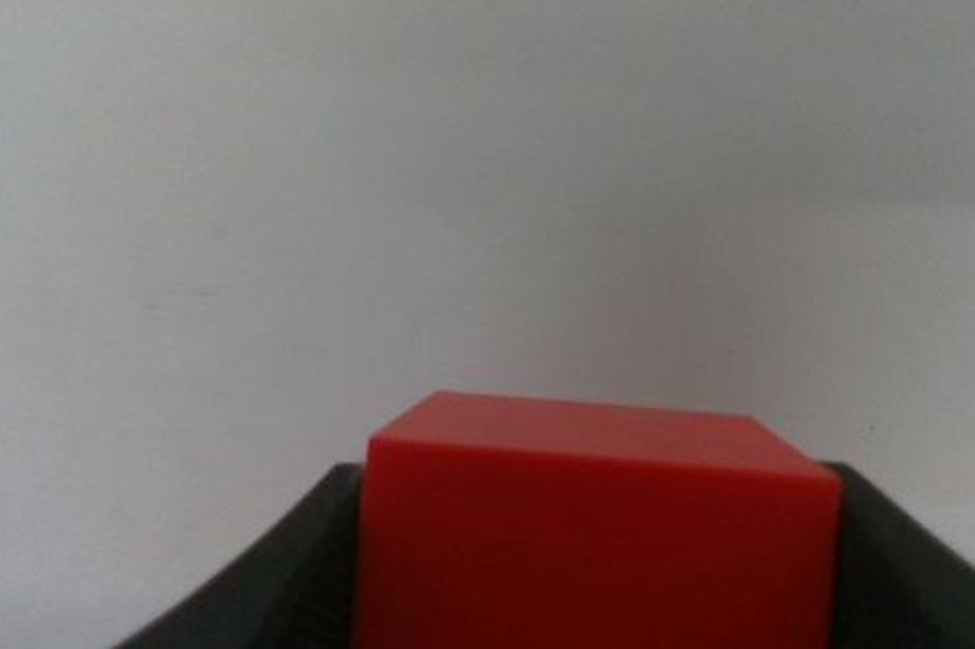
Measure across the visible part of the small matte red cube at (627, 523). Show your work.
Real size: about 5.2 cm
Edge pixels: (361, 523), (835, 523)
Size in the image = 835 - 361 = 474 px
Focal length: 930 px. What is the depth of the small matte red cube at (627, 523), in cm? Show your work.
Distance = focal length * real size / size in the image = 930 * 5.2 / 474 = 10.2 cm
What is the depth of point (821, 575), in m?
0.104
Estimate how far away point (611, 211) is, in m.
0.187
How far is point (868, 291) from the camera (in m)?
0.183
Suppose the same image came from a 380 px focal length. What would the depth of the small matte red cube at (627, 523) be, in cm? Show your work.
Distance = focal length * real size / size in the image = 380 * 5.2 / 474 = 4.2 cm
